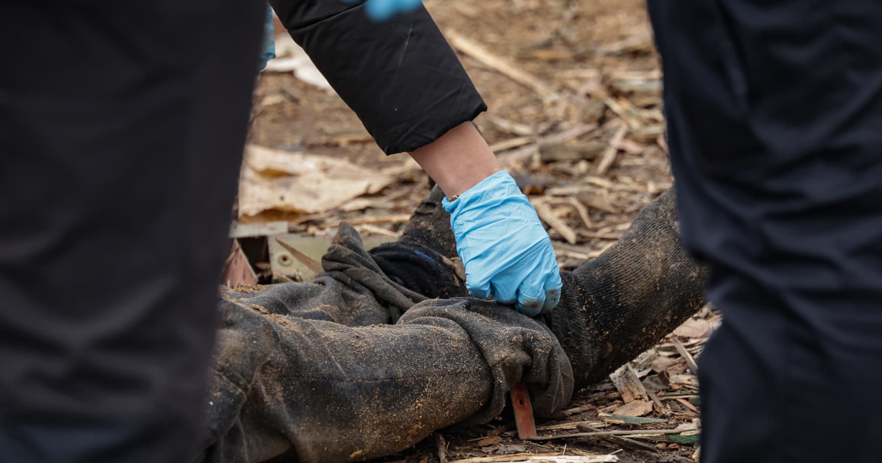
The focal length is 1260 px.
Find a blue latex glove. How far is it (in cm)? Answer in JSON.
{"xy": [504, 245], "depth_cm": 102.1}
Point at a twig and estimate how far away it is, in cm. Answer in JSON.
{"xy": [609, 433], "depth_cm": 96.3}
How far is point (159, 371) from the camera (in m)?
0.623
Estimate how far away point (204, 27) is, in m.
0.620
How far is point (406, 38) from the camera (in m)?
1.010
